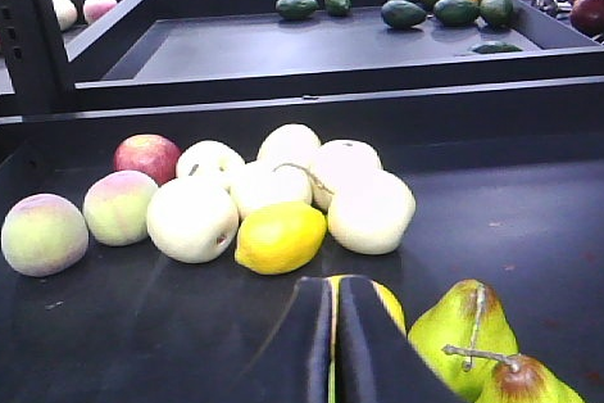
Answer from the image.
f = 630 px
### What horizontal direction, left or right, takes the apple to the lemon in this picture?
Right

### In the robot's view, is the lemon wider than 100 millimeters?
No

